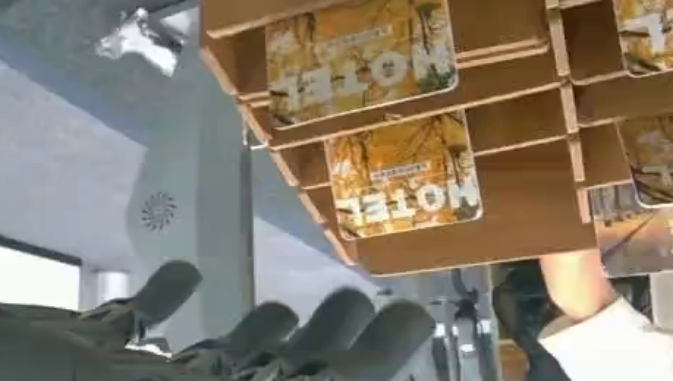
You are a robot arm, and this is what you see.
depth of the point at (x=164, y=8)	1.71m.
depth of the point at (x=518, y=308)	2.11m.
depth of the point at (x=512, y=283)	2.17m.
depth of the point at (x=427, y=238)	0.29m.
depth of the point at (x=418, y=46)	0.18m.
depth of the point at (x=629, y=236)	0.26m.
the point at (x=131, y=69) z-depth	1.95m.
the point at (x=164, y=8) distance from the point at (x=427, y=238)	1.59m.
